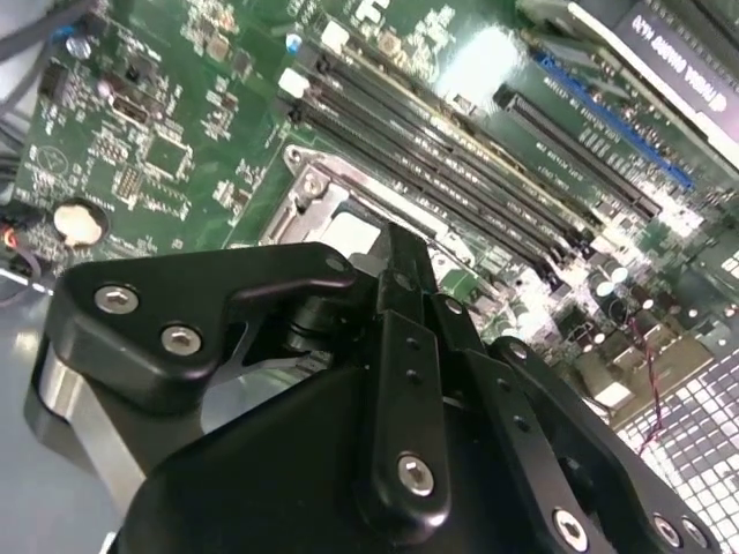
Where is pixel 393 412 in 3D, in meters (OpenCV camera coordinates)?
(0.004, 0.022, 0.072)

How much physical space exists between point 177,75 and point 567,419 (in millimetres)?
179

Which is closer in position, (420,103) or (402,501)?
(402,501)

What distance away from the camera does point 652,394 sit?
0.765ft

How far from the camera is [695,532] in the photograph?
0.260 feet

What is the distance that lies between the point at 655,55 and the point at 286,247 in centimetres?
10.2

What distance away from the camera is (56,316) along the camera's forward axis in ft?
0.222

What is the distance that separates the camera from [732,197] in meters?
0.209

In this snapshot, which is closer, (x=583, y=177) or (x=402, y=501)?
(x=402, y=501)

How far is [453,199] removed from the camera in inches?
8.14

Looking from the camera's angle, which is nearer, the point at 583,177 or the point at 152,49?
the point at 152,49

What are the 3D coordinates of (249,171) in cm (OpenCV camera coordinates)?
(-5.1, -4.5, 19.9)

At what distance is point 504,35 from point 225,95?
11.0cm

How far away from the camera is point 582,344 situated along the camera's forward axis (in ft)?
0.803

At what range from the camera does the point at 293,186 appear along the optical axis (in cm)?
19.8

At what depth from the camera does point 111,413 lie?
0.217 ft

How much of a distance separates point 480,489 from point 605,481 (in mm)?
32

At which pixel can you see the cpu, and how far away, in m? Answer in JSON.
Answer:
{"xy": [346, 238], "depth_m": 0.208}
